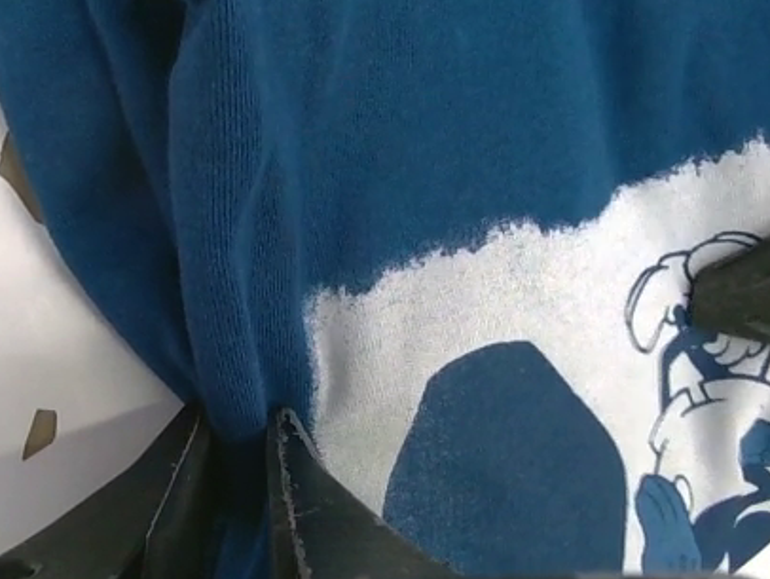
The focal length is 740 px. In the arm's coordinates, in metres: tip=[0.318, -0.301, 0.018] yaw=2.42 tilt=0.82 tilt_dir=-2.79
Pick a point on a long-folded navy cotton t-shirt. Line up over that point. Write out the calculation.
Long-folded navy cotton t-shirt: at (395, 126)
Spot straight below the gripper: (238, 420)
Offset right in the picture ~ 0.034 m
Offset up in the picture ~ 0.059 m
Picture right, in the arm's axes = (cos(yaw), sin(yaw)) = (cos(2.42), sin(2.42)) = (-0.751, 0.661)
Picture up, in the arm's axes = (-sin(yaw), cos(yaw)) = (-0.661, -0.751)
Move = offset right * picture right + offset up * picture up = 0.034 * (-0.751, 0.661) + 0.059 * (-0.661, -0.751) = (-0.065, -0.022) m
Goal = tip + move = (0.318, -0.301) + (-0.065, -0.022) = (0.253, -0.323) m
Distance to move = sqrt((-0.065)**2 + (-0.022)**2) = 0.069 m
Lined up before moving (within 0.02 m)? 0.069 >= 0.02, so no
